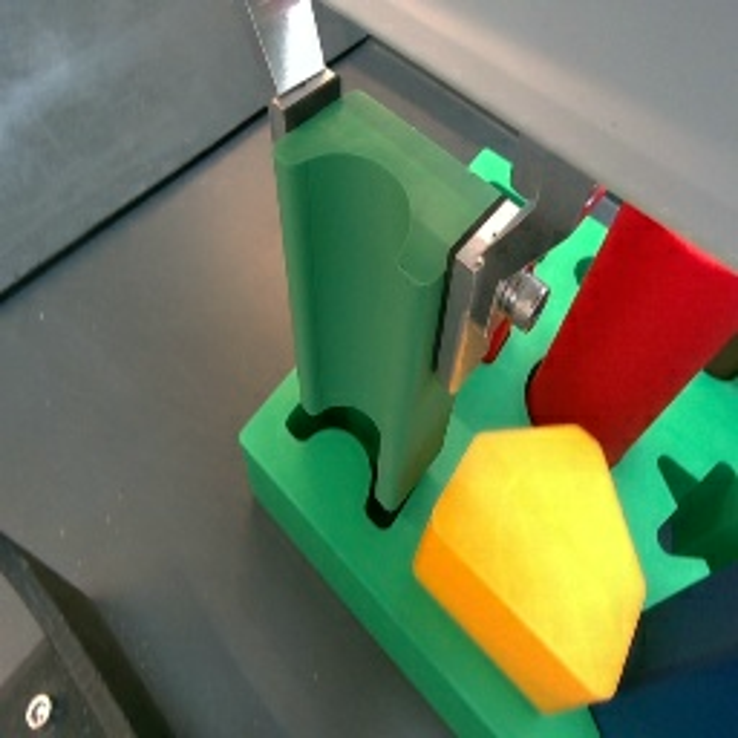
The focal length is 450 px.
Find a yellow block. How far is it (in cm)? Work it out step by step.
Location: (526, 546)
Edge pixels: (439, 600), (629, 539)
Span in the image = √((629 - 439)² + (600 - 539)²) = 200 px
Real span ≈ 6.6 cm
Distance from the camera = focal length · real span / span in the image = 450 · 6.6 / 200 = 14.8 cm
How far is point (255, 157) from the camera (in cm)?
37.1
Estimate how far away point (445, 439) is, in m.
0.214
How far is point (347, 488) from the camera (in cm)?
20.1
